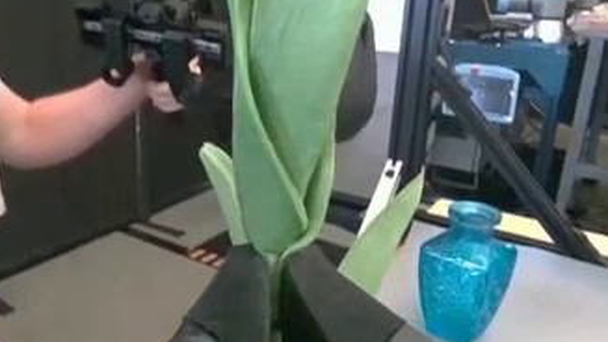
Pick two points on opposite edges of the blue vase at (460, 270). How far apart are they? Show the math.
Real span: about 8.2 cm
Opposite edges: (421, 251), (504, 292)
Apparent span = sqrt((504 - 421)^2 + (292 - 251)^2) = 93 px
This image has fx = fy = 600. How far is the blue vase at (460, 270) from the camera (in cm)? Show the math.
Depth = focal length * real span / apparent span = 600 * 8.2 / 93 = 52.9 cm
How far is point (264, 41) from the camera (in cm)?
10.4
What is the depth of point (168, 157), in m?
2.886
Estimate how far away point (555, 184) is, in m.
2.637
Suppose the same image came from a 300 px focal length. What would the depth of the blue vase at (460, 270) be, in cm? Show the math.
Depth = focal length * real span / apparent span = 300 * 8.2 / 93 = 26.5 cm
